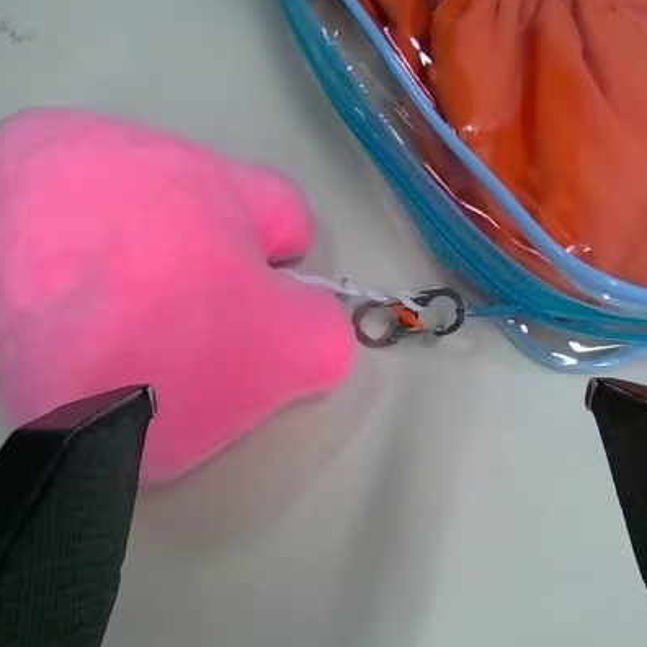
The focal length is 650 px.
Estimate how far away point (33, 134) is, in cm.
14.9
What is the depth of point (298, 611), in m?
0.171
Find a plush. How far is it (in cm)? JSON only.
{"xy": [123, 245], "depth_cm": 14.0}
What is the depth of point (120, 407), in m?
0.090
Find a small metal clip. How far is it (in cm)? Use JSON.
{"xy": [407, 324], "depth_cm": 19.6}
